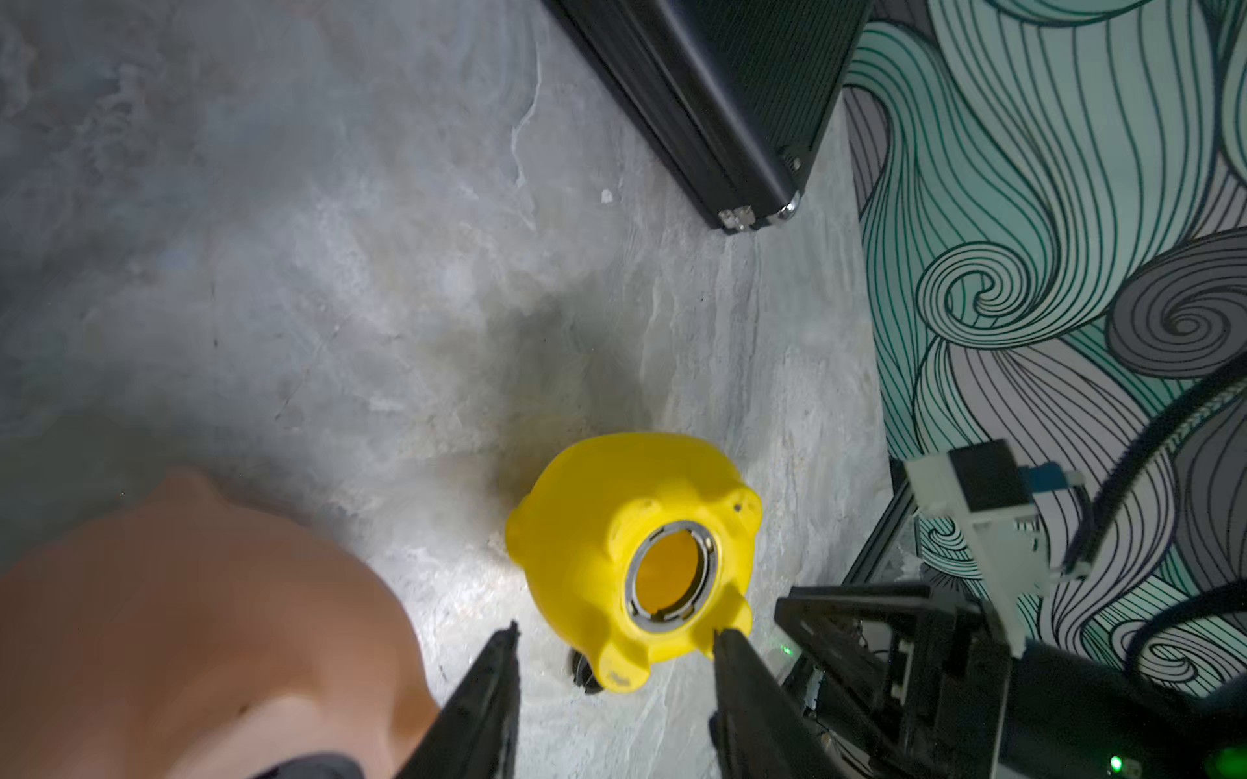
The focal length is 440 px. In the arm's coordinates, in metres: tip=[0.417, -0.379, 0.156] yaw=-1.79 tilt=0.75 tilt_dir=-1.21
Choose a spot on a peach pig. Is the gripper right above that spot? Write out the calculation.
Peach pig: at (169, 641)
Spot straight below the gripper: (428, 490)
Error right in the picture: about -0.077 m
Error up in the picture: about 0.003 m
Picture right, in the arm's axes = (cos(yaw), sin(yaw)) = (cos(-1.79), sin(-1.79)) = (-0.217, -0.976)
Picture up, in the arm's axes = (-sin(yaw), cos(yaw)) = (0.976, -0.217)
Move = error right * picture right + error up * picture up = -0.077 * (-0.217, -0.976) + 0.003 * (0.976, -0.217) = (0.020, 0.075) m
New position = tip + move = (0.417, -0.379) + (0.020, 0.075) = (0.437, -0.304) m
Length of the move = sqrt(0.020^2 + 0.075^2) = 0.078 m
Lined up (within 0.02 m)? 0.078 >= 0.02, so no
